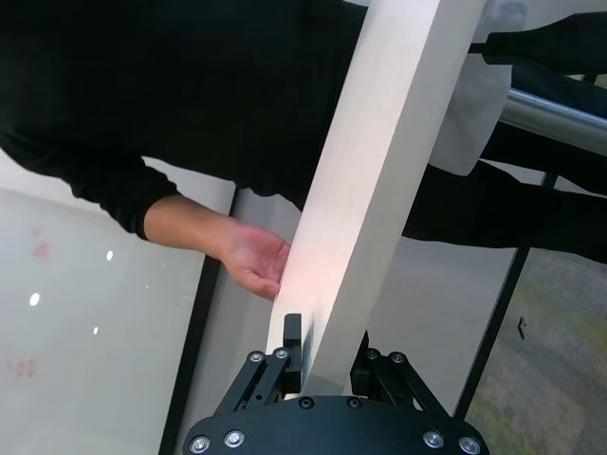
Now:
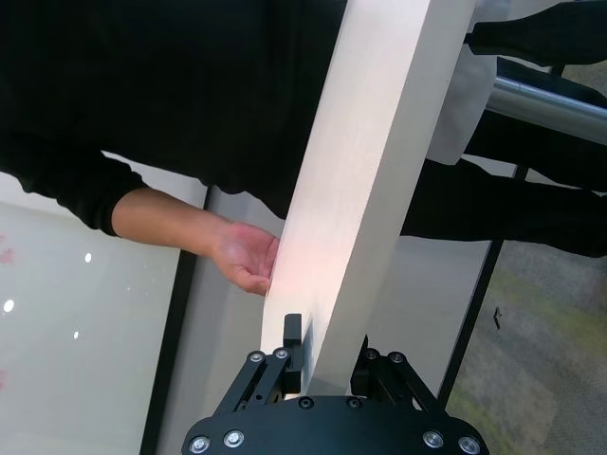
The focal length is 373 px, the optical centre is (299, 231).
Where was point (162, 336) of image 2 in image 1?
[185, 334]
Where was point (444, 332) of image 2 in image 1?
[465, 340]
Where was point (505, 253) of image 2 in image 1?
[531, 263]
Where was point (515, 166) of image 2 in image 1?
[543, 173]
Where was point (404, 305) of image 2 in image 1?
[426, 312]
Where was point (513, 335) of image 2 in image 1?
[538, 345]
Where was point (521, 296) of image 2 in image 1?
[547, 306]
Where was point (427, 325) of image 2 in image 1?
[448, 333]
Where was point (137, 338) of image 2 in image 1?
[162, 335]
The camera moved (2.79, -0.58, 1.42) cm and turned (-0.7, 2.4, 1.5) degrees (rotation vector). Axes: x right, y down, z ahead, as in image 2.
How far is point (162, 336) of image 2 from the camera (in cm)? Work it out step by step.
Same point in image 1: (185, 334)
Lens distortion: small
With the camera's turn undone = (185, 334) rotated by (0.7, -2.4, -1.5) degrees = (171, 334)
Shift in x = 171 - 162 = 9 px, too small to triangulate
Depth by eye ~ 124.3 cm
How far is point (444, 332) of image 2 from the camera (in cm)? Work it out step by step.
Same point in image 1: (465, 340)
Lens distortion: small
With the camera's turn undone = (465, 340) rotated by (0.7, -2.4, -1.5) degrees = (449, 329)
Shift in x = 449 - 444 = 5 px, too small to triangulate
Depth by eye ~ 135.1 cm
